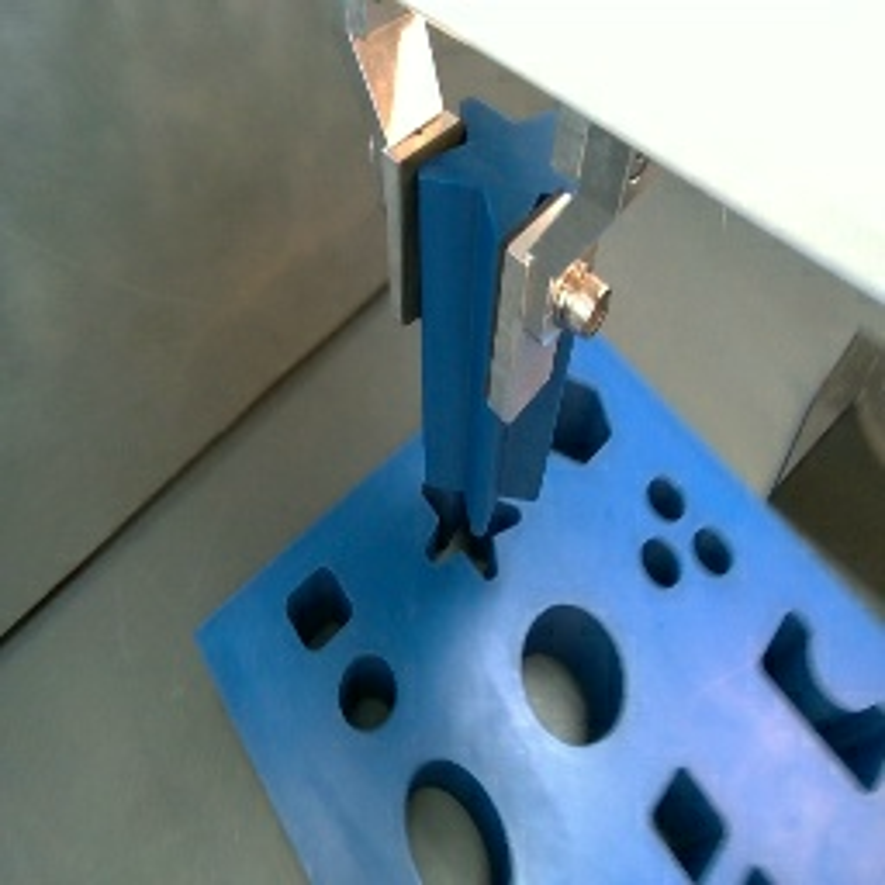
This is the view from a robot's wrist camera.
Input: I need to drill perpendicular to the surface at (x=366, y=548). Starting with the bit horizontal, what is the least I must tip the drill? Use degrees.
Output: 90
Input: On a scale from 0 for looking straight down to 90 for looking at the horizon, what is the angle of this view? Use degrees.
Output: 35
